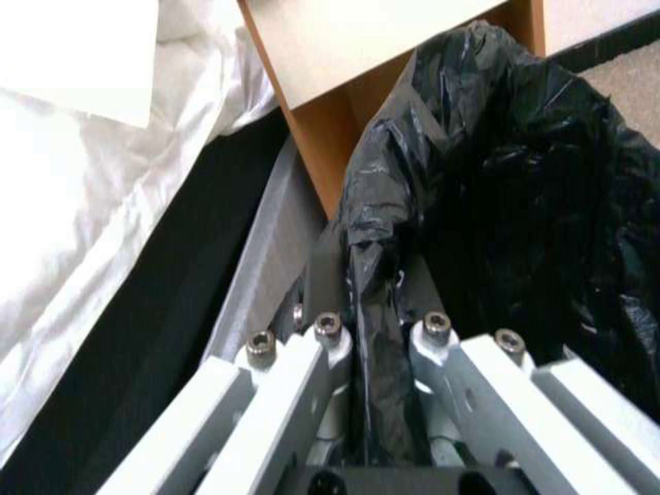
What margin of depth does pixel <308, 49> have over the black bag liner near <481, 172>? Report lengths in cm.
Answer:
34.7 cm.
Is it more than 20 cm from the camera to pixel <173, 40>? True or false?
Answer:
True.
How far apart are the black bag liner near <481, 172> and pixel <173, 40> in real space, point to point? Report lengths in cm.
Answer:
37.3 cm.
Next: pixel <624, 456> or pixel <148, 186>, which is closer to the camera?
Answer:
Pixel <624, 456>.
What's the difference between how far pixel <132, 161> is and how far pixel <405, 221> is from the camera? Report lengths in cm.
Answer:
23.1 cm.
